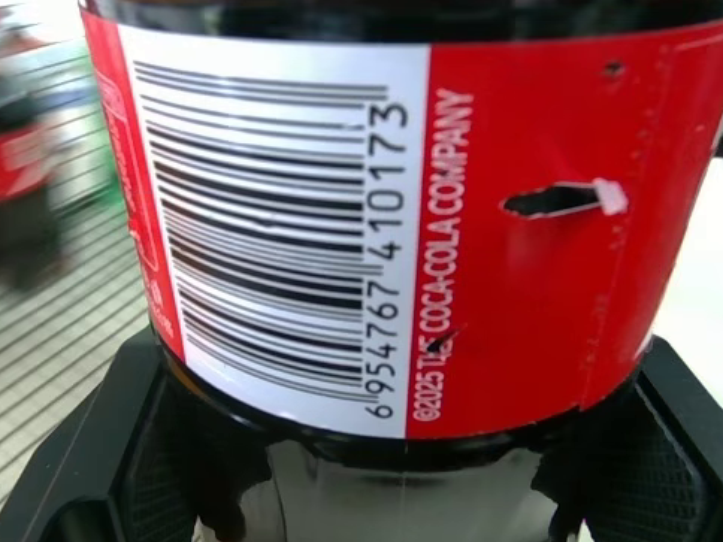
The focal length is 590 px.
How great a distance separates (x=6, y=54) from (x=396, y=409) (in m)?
0.29

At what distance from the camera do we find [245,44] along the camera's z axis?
0.05 metres

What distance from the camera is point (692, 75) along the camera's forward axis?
0.05 m

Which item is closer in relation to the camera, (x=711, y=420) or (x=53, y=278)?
(x=711, y=420)

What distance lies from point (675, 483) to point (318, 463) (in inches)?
1.48

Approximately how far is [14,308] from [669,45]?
0.34 meters

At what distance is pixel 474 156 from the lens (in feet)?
0.16

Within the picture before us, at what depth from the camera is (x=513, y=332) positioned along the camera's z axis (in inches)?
2.20

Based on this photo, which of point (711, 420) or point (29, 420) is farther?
point (29, 420)

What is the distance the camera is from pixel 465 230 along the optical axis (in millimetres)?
53

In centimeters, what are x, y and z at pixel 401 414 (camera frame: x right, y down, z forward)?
(0.4, 1.4, 5.7)

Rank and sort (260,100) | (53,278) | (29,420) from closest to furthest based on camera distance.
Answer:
(260,100)
(29,420)
(53,278)

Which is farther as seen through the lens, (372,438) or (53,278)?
(53,278)

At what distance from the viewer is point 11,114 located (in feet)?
0.87

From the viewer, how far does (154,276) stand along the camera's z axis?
6.1cm

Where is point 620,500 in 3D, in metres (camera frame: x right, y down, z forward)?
(0.031, 0.028, 0.073)

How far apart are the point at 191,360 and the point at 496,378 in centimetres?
3.1

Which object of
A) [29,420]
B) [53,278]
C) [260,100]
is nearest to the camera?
[260,100]

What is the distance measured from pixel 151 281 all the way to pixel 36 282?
0.996ft

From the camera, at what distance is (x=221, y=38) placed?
4.8cm

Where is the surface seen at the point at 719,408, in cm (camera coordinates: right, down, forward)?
(3.9, 1.5, 6.7)

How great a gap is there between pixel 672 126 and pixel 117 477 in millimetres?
63

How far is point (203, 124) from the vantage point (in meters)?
0.05
